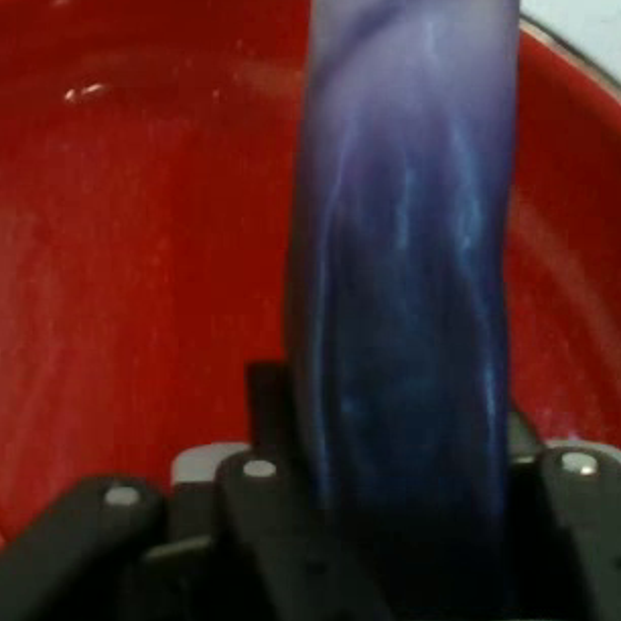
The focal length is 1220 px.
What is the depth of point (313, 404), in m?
0.147
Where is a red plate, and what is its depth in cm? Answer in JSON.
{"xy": [9, 216], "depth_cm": 28.6}
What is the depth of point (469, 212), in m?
0.142
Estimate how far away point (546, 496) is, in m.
0.129
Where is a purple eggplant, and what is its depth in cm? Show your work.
Pixel: (396, 299)
Endpoints: (297, 171), (510, 176)
Span in pixels = sqrt((510 - 297)^2 + (176 - 171)^2) = 213 px
Real span: about 2.5 cm
Distance = focal length * real span / span in pixels = 1220 * 2.5 / 213 = 14.3 cm
